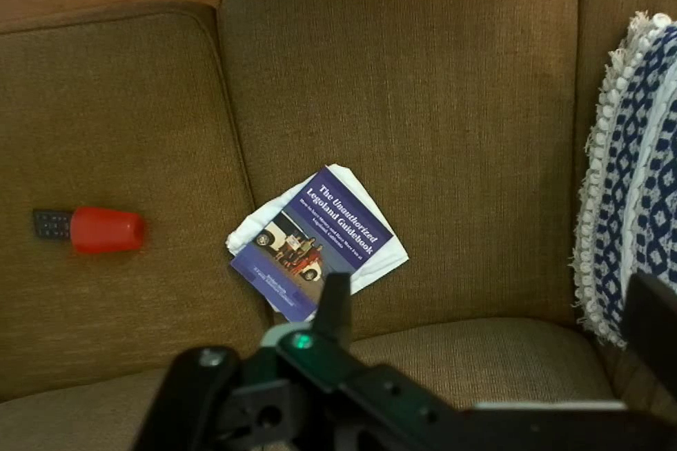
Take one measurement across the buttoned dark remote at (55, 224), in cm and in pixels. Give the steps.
True size: about 6.4 cm
Endpoints: (32, 223), (71, 226)
Size in pixels = sqrt((71 - 32)^2 + (226 - 223)^2) = 39 px
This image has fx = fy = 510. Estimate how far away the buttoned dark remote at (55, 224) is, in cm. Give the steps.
Distance = focal length * true size / size in pixels = 510 * 6.4 / 39 = 83.7 cm
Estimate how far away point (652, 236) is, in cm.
58.0
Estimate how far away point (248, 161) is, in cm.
81.9
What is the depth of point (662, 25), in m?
0.674
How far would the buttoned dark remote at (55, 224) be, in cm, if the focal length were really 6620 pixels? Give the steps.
Distance = focal length * true size / size in pixels = 6620 * 6.4 / 39 = 1086.4 cm
